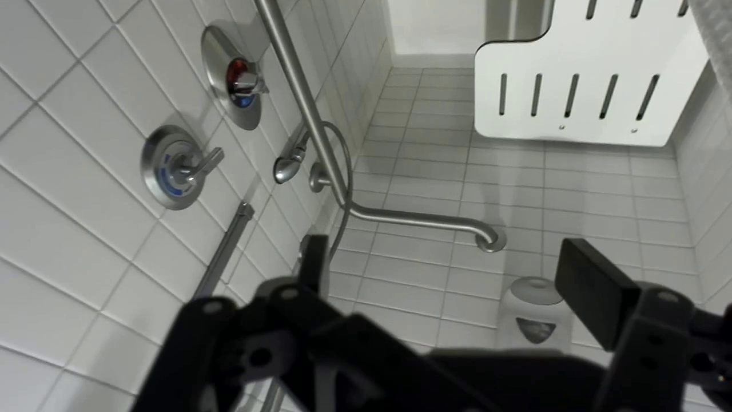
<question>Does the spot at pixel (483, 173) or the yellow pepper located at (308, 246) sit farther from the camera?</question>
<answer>Not in the image.</answer>
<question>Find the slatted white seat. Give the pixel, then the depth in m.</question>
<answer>(572, 80), 1.068 meters</answer>
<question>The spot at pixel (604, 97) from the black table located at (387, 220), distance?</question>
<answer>Not found.</answer>
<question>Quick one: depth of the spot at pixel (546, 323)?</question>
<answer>0.873 meters.</answer>
